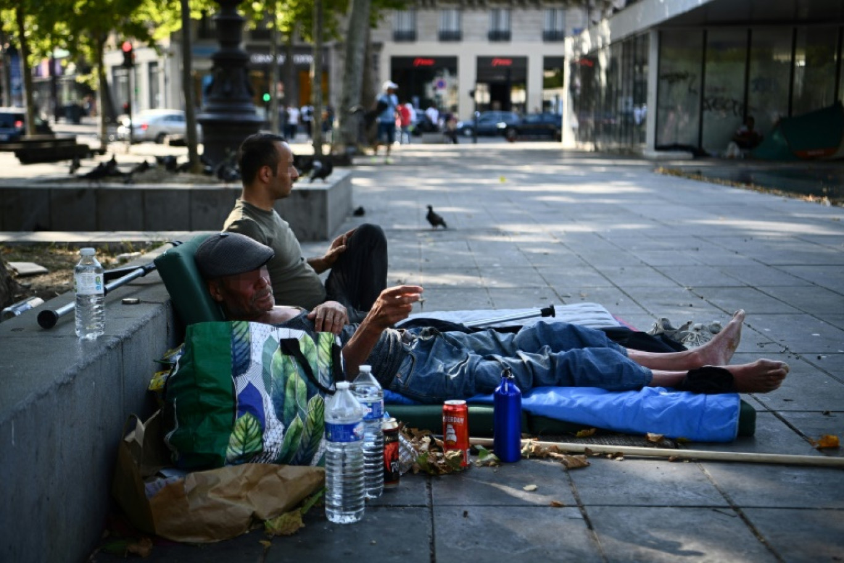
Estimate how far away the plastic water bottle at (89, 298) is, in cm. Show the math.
Edges: (89, 247), (90, 339)
Physical size: about 34.1 cm
Size in the image = sqrt((90 - 89)^2 + (339 - 247)^2) = 92 px
Focal length: about 1040 px
Depth = focal length * physical size / size in the image = 1040 * 34.1 / 92 = 385.5 cm
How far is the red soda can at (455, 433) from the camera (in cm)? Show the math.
Edges: (459, 399), (462, 467)
Physical size: about 27.4 cm
Size in the image = sqrt((462 - 459)^2 + (467 - 399)^2) = 68 px
Depth = focal length * physical size / size in the image = 1040 * 27.4 / 68 = 419.1 cm
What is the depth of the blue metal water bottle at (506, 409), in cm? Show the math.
Edges: (507, 368), (507, 462)
Physical size: about 38.5 cm
Size in the image = 462 - 368 = 94 px
Depth = focal length * physical size / size in the image = 1040 * 38.5 / 94 = 426.0 cm
